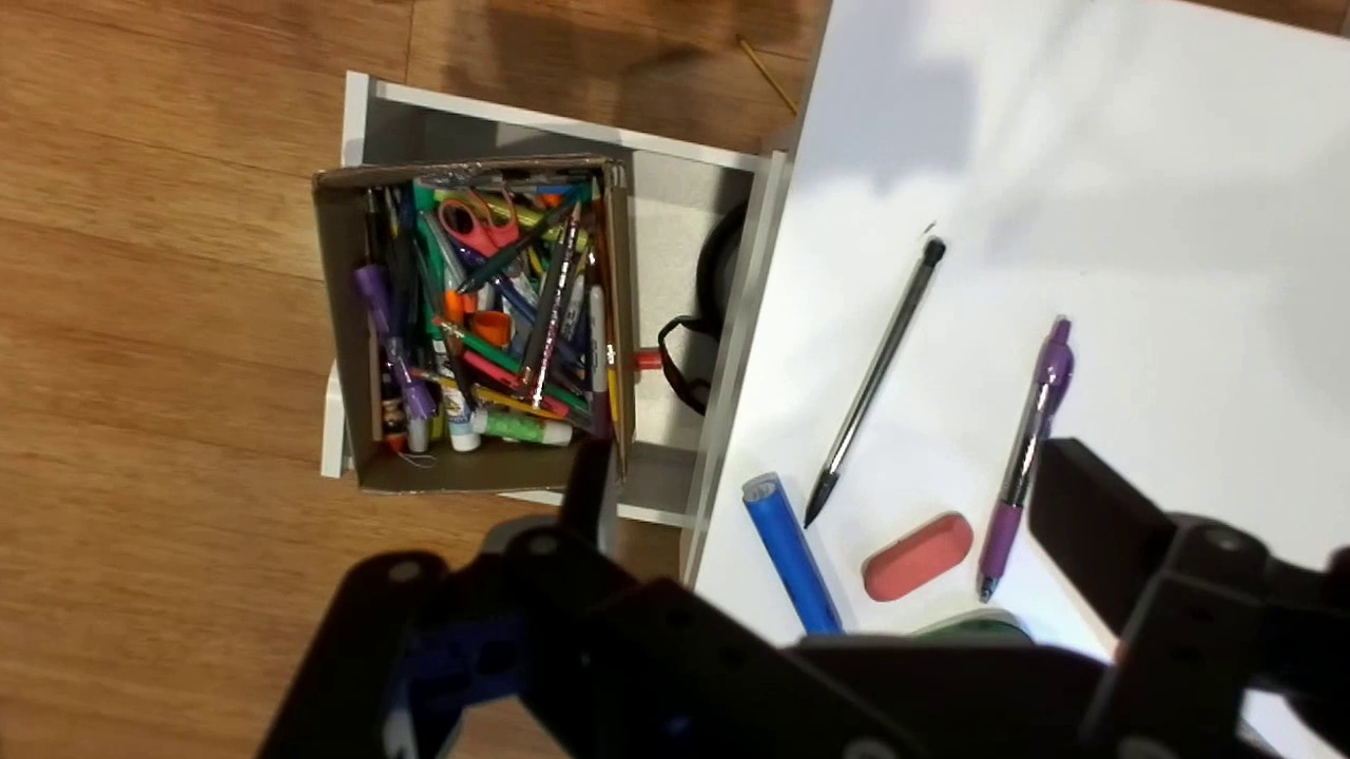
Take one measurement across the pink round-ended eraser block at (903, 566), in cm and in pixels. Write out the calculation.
Real size ≈ 5.9 cm
Endpoints: (865, 589), (970, 527)
Size in pixels = sqrt((970 - 865)^2 + (589 - 527)^2) = 122 px
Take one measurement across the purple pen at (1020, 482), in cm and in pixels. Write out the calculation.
Real size ≈ 14.3 cm
Endpoints: (986, 601), (1068, 321)
Size in pixels = sqrt((1068 - 986)^2 + (601 - 321)^2) = 292 px
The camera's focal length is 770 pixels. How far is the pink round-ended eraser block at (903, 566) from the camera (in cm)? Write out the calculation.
Depth = focal length * real size / size in pixels = 770 * 5.9 / 122 = 37.2 cm
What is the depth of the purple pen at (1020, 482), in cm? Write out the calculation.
Depth = focal length * real size / size in pixels = 770 * 14.3 / 292 = 37.7 cm
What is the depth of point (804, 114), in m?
0.33
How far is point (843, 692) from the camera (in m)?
0.08
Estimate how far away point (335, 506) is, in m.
1.20
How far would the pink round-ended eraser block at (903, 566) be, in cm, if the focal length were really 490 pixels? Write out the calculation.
Depth = focal length * real size / size in pixels = 490 * 5.9 / 122 = 23.7 cm
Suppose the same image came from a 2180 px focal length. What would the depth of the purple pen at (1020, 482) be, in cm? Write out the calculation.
Depth = focal length * real size / size in pixels = 2180 * 14.3 / 292 = 106.8 cm
